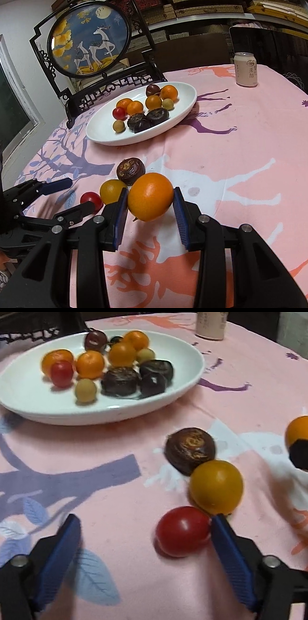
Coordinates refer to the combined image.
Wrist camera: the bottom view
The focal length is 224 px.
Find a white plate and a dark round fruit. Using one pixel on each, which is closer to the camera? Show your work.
White plate: pixel (181, 387), depth: about 18.7 cm
Dark round fruit: pixel (190, 450), depth: about 16.2 cm
Depths: 16.2 < 18.7
Closer to the camera: dark round fruit
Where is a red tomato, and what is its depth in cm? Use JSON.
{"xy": [183, 531], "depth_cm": 11.3}
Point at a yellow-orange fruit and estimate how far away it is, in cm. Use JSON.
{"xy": [215, 486], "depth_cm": 12.9}
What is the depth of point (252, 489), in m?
0.159
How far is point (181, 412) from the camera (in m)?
0.221
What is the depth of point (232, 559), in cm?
8.4
